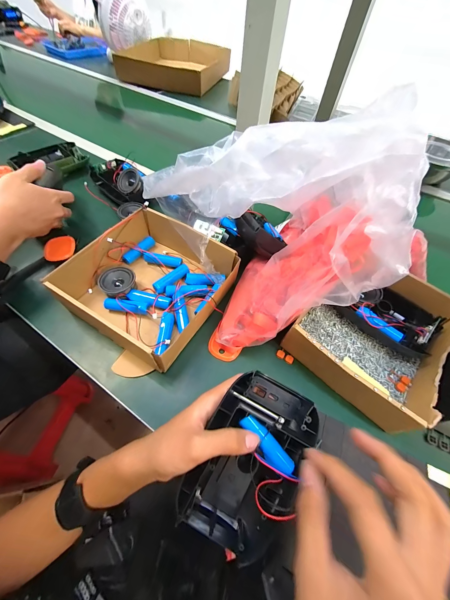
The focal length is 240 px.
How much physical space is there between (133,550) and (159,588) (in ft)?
0.202

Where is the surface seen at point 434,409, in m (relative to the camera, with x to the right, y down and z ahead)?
(0.239, 0.125, 0.271)

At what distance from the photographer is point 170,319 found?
0.353 m

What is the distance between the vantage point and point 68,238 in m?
0.439

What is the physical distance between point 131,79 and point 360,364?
136.9 cm

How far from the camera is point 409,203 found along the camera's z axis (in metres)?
0.165

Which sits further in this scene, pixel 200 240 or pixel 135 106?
pixel 135 106

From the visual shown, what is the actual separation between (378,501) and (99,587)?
413 millimetres

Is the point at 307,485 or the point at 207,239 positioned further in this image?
the point at 207,239

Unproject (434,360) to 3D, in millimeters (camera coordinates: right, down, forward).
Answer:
(289, 84, 327)

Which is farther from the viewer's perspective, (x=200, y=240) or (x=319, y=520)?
(x=200, y=240)

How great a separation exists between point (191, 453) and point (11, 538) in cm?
23.5

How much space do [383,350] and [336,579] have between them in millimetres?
288

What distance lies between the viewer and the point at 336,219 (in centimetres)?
23.8

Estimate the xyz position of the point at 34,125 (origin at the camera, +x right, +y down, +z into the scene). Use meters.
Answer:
(-0.584, -0.536, 0.728)

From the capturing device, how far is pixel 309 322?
1.253 feet

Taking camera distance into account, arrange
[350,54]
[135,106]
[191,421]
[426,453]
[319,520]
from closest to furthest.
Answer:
[319,520]
[191,421]
[426,453]
[350,54]
[135,106]

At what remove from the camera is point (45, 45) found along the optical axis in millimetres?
1217

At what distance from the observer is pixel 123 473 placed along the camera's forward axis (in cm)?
22.5

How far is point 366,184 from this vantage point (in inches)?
7.84

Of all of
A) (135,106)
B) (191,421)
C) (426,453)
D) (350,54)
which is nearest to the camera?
(191,421)

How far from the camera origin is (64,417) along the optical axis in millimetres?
917

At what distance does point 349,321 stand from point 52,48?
1907mm
